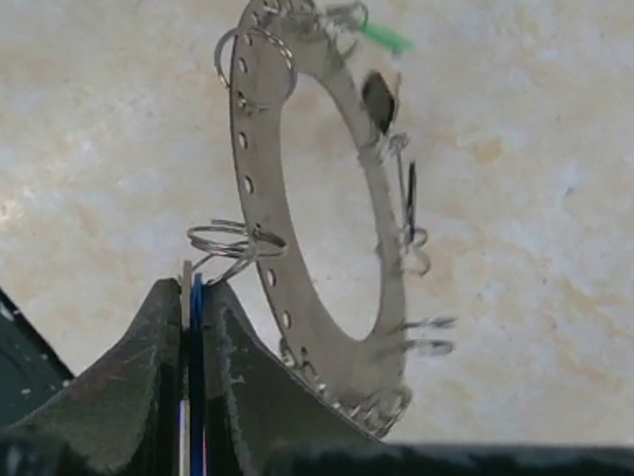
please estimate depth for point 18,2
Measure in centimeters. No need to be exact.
38

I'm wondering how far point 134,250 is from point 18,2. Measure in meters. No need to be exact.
0.16

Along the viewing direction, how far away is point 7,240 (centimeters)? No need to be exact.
40

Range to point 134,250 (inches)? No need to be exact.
16

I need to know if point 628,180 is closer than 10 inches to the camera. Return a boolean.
false

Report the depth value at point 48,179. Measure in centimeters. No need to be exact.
40

